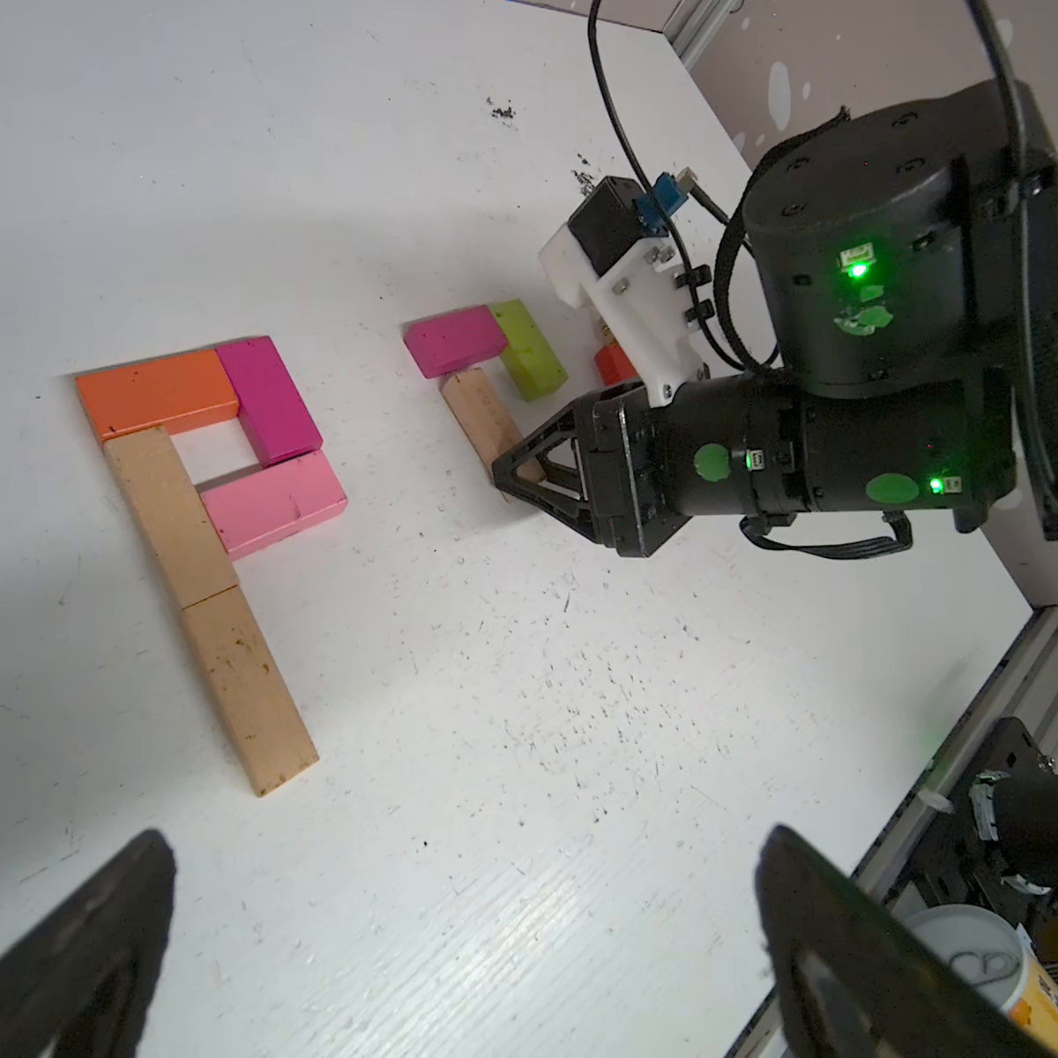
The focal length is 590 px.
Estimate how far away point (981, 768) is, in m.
0.426
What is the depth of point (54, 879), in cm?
20.1
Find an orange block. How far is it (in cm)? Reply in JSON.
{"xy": [156, 392], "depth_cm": 26.3}
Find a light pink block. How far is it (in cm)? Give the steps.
Location: (276, 503)
Edges: (215, 527), (335, 475)
Apparent size = √((335 − 215)² + (527 − 475)²) = 131 px
Real size ≈ 5.8 cm
Depth = focal length × real size / apparent size = 590 × 5.8 / 131 = 26.1 cm
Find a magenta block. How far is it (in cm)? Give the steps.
Location: (271, 397)
Edges: (236, 340), (294, 458)
Apparent size = √((294 − 236)² + (458 − 340)²) = 131 px
Real size ≈ 6.3 cm
Depth = focal length × real size / apparent size = 590 × 6.3 / 131 = 28.4 cm
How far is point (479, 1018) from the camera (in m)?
0.240
